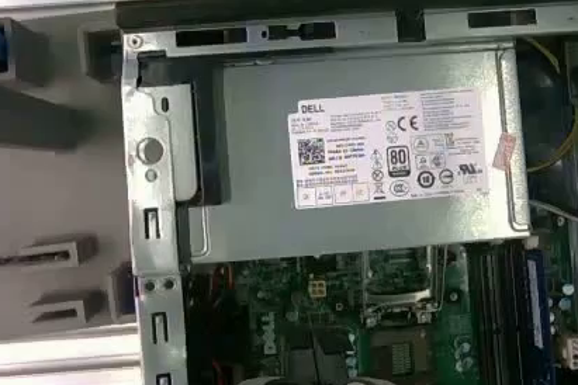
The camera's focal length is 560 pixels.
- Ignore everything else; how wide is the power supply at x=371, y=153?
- roughly 7.8 cm
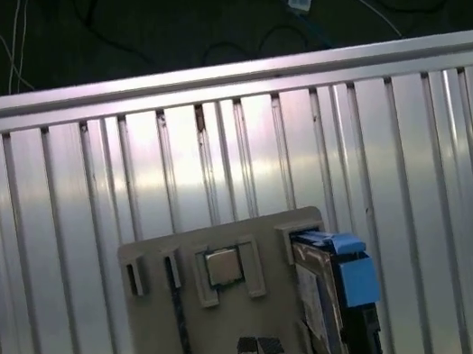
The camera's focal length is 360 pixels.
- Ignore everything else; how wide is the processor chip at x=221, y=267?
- roughly 3.1 cm
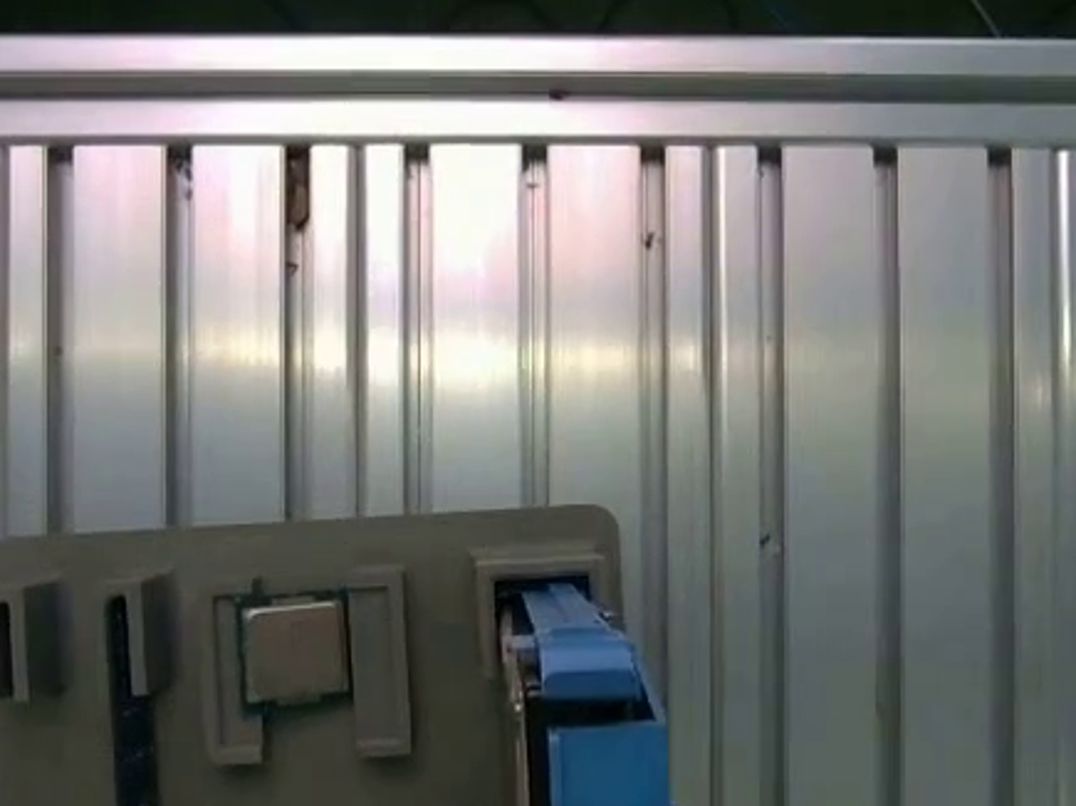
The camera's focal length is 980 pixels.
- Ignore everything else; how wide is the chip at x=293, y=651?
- roughly 3.3 cm
